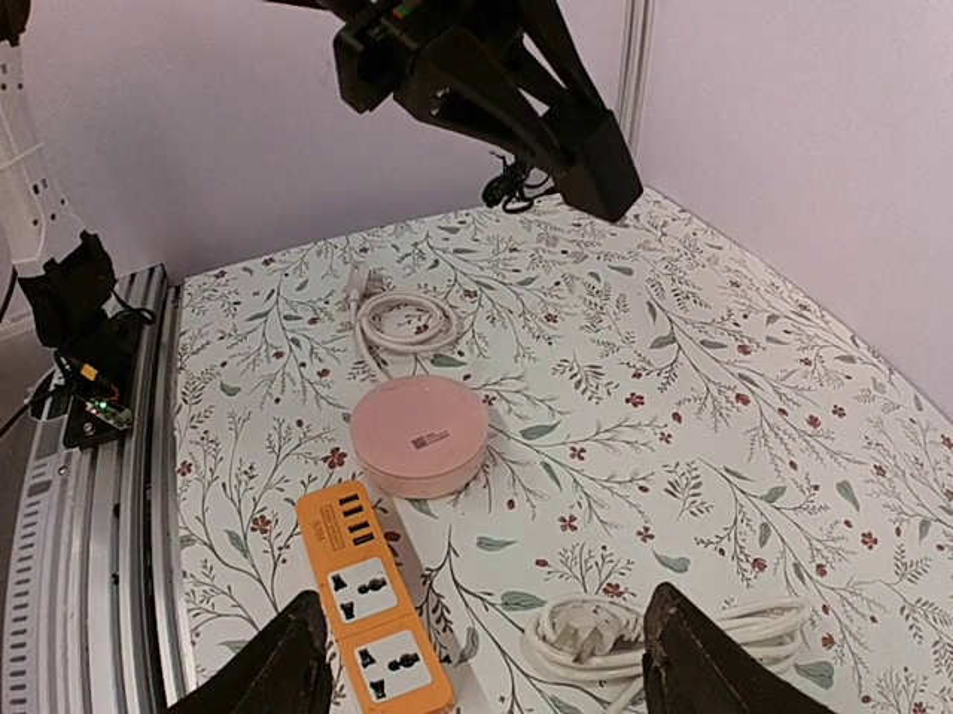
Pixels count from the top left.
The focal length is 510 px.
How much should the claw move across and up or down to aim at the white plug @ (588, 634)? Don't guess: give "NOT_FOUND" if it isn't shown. The planar move that aligns the end effector with the white plug @ (588, 634) is 2.3 inches to the right and 5.8 inches down.
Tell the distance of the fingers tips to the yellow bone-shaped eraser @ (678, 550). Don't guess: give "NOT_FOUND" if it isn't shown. NOT_FOUND
